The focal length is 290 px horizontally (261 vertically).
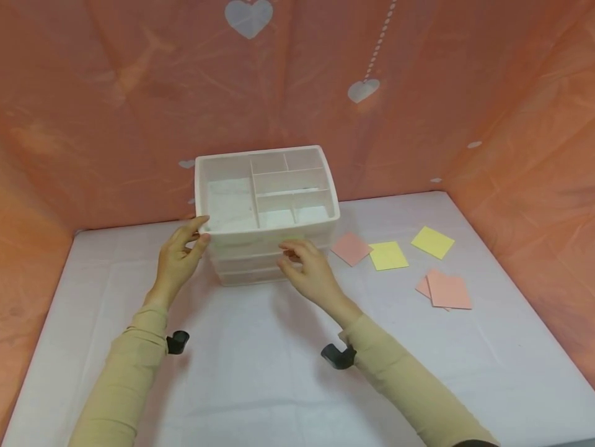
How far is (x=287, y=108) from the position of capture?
491 mm

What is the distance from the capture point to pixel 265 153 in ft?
1.743

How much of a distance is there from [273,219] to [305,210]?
62 mm

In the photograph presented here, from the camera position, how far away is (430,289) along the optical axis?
25.75 inches

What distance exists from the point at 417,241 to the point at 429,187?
197mm

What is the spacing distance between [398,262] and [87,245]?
0.746m

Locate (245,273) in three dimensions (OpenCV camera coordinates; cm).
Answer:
(-11.2, 11.8, 62.2)

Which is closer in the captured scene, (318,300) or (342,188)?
(318,300)

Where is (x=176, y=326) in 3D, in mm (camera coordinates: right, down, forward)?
(-245, 233, 578)

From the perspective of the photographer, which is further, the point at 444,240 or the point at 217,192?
the point at 444,240

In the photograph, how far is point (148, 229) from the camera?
0.742 meters

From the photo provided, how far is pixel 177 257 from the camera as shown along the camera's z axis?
0.436 m

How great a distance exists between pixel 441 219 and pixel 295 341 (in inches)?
19.68

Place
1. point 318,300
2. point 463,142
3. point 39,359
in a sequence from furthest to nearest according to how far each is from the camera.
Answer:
1. point 463,142
2. point 39,359
3. point 318,300

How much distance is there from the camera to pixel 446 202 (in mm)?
823

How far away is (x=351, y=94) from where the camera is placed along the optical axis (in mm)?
520

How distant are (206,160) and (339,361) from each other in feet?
1.382

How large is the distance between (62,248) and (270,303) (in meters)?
0.505

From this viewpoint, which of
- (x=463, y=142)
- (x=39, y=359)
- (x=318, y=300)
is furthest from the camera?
(x=463, y=142)

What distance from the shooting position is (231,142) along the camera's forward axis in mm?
531

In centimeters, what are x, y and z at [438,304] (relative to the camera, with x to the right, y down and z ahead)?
(28.9, 18.6, 63.7)

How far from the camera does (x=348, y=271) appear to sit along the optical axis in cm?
67.7

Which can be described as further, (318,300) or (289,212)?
(289,212)
